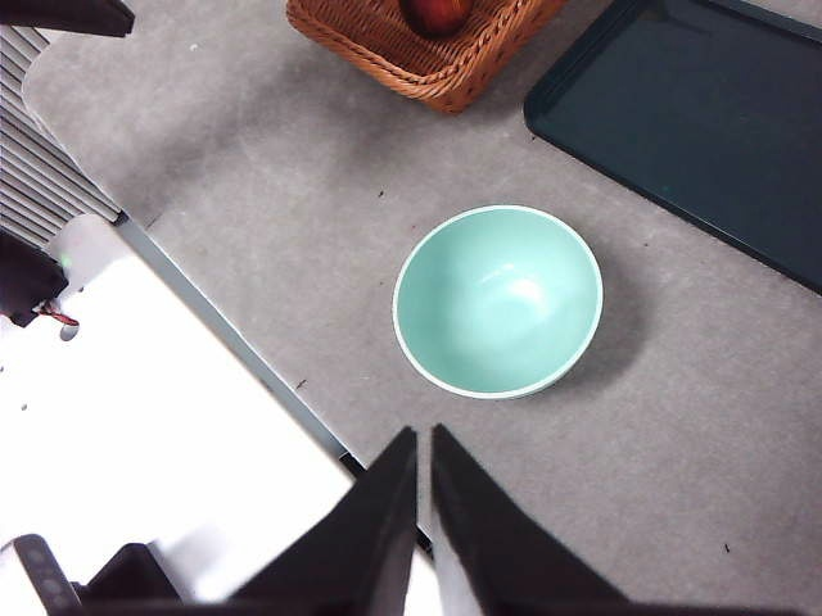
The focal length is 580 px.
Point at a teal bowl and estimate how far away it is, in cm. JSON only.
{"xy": [497, 294], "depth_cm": 38.4}
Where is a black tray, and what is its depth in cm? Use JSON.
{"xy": [689, 99], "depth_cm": 40.2}
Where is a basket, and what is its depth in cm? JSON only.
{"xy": [443, 73], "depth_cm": 39.4}
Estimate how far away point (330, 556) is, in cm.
7.5
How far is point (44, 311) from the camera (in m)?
0.499
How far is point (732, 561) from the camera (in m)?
0.297
